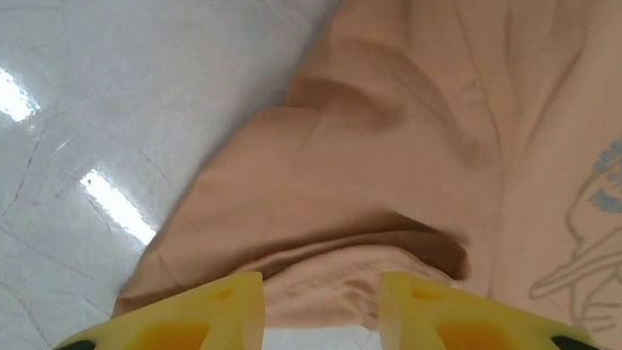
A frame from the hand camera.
Is the tan cloth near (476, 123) higher or lower than the gripper's aim point in the wrist camera, and by what distance (centimeters)? Reply in plain English.
Should be 0.5 centimeters up.
How far ahead along the tool axis is the tan cloth from the TCP (centimeters)? Reply in plain English.
Around 7.7 centimeters forward.
Would you need to slide right to line up with the tan cloth?
Yes.
